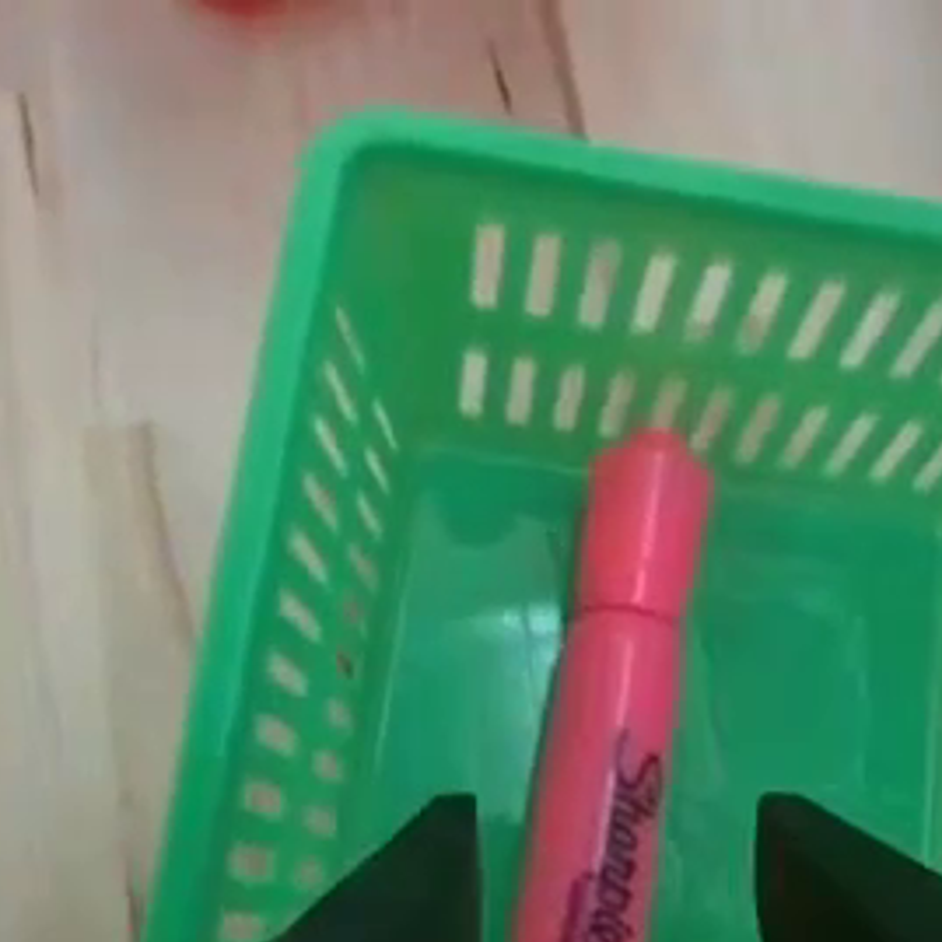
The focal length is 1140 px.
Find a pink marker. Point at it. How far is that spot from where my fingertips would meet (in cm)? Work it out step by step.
Where the fingertips would meet: pixel (616, 830), depth: about 10.9 cm
Pink marker: pixel (618, 667), depth: about 15.2 cm
Ahead = object depth - fingertip depth = 15.2 - 10.9 = 4.3 cm
Right of the fingertips: about 0.4 cm
Down from the fingertips: about -1.4 cm
Straight-line distance = sqrt(ahead^2 + right^2 + down^2) = sqrt(4.3^2 + 0.4^2 + (-1.4)^2) = 4.5 cm
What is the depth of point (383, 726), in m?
0.165
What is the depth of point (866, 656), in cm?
17.7
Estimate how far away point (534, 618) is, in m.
0.170
